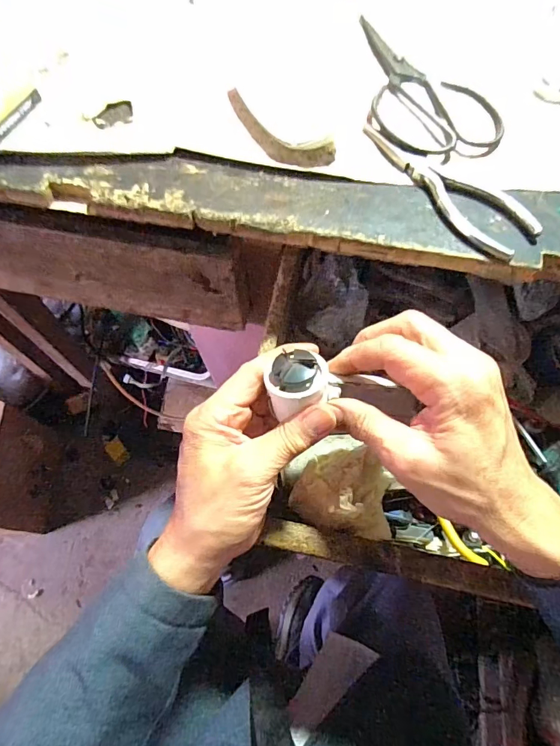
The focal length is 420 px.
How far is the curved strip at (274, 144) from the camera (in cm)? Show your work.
Edges: (228, 100), (335, 156)
Actual size parallel to the image plane ≈ 9.6 cm
Apparent size = √((335 - 228)² + (156 - 100)²) = 121 px
Distance from the camera = focal length · actual size / apparent size = 420 · 9.6 / 121 = 33.3 cm
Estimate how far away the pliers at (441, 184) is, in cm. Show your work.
Edges: (362, 129), (539, 236)
Actual size parallel to the image plane ≈ 15.1 cm
Apparent size = √((539 - 362)² + (236 - 129)²) = 207 px
Distance from the camera = focal length · actual size / apparent size = 420 · 15.1 / 207 = 30.6 cm
